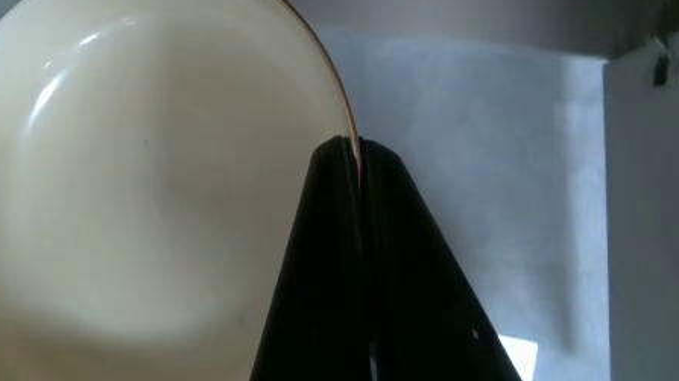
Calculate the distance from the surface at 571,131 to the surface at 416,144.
7.4 inches.
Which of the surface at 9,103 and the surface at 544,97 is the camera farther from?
The surface at 544,97.
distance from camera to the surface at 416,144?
25.4 inches.
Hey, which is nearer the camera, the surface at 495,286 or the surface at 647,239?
The surface at 647,239.
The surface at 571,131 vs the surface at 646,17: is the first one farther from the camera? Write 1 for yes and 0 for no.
1
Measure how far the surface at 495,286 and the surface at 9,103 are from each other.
23.9 inches.
